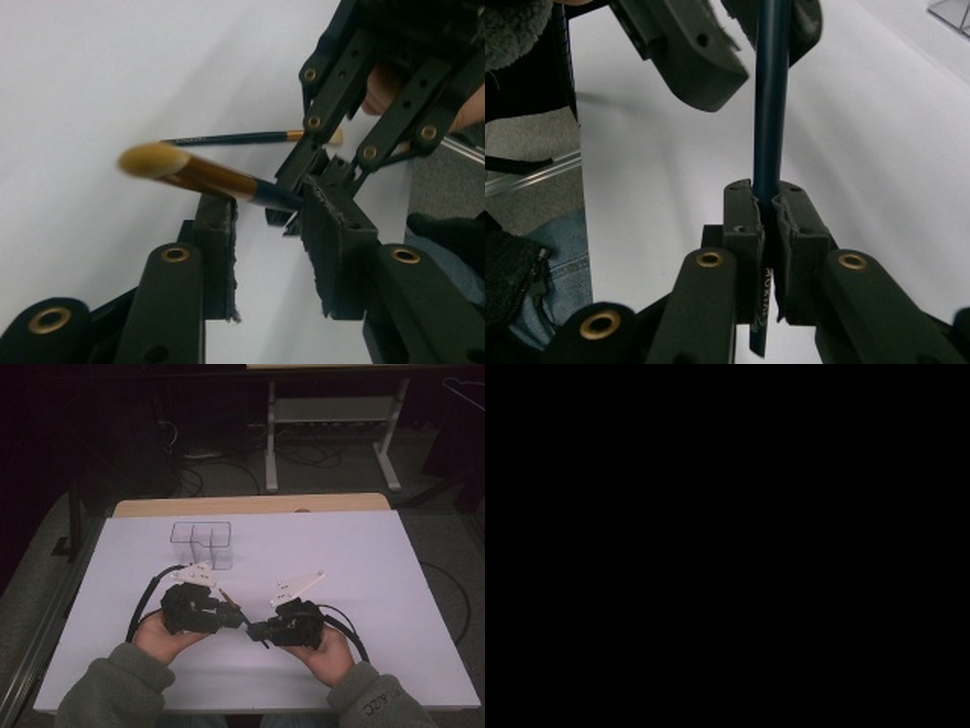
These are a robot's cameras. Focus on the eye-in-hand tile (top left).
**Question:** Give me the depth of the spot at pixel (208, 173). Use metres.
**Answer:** Maybe 0.082 metres.

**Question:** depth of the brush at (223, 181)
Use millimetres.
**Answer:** The depth is 87 millimetres.

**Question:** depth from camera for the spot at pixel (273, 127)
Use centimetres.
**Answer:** I'd estimate 29.6 centimetres.

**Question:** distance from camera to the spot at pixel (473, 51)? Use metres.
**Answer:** It's about 0.130 metres away.

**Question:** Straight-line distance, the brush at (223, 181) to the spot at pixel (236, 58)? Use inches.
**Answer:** It's about 10.8 inches.

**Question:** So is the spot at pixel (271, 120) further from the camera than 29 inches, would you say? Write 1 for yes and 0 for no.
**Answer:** 0

